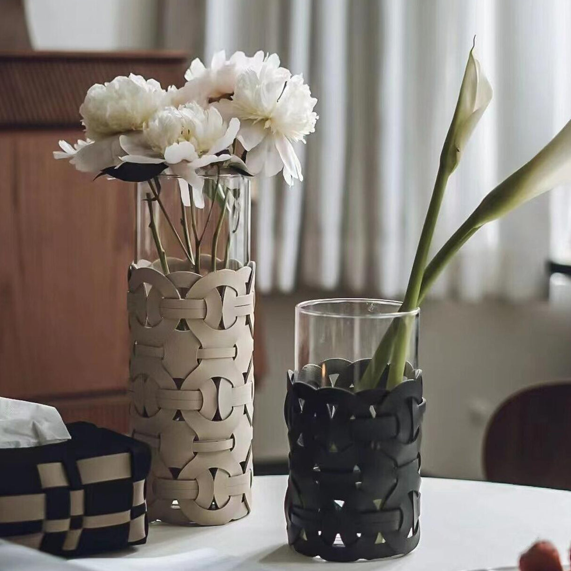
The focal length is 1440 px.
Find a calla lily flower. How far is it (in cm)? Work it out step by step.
Pixel: (466, 111)
Opposite edges: (448, 172), (473, 47)
Size in pixels = √((473 − 448)² + (172 − 47)²) = 127 px
Real size ≈ 10.1 cm
Distance = focal length × real size ÷ size in pixels = 1440 × 10.1 ÷ 127 = 114.5 cm
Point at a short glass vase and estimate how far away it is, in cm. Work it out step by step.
Pixel: (353, 433)
Opposite edges: (348, 298), (355, 559)
Size in pixels = √((355 − 348)² + (559 − 298)²) = 261 px
Real size ≈ 20.8 cm
Distance = focal length × real size ÷ size in pixels = 1440 × 20.8 ÷ 261 = 114.8 cm
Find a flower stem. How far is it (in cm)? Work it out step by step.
Pixel: (410, 302)
Opposite edges: (374, 386), (444, 161)
Size in pixels = √((444 − 374)² + (386 − 161)²) = 236 px
Real size ≈ 19.0 cm
Distance = focal length × real size ÷ size in pixels = 1440 × 19.0 ÷ 236 = 115.9 cm
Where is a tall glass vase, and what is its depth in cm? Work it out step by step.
Pixel: (193, 348)
Opposite edges: (184, 183), (199, 522)
Size in pixels = √((199 − 184)² + (522 − 183)²) = 339 px
Real size ≈ 28.9 cm
Distance = focal length × real size ÷ size in pixels = 1440 × 28.9 ÷ 339 = 122.8 cm
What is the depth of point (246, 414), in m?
1.245
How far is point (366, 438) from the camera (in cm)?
113.6
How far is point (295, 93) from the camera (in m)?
1.184
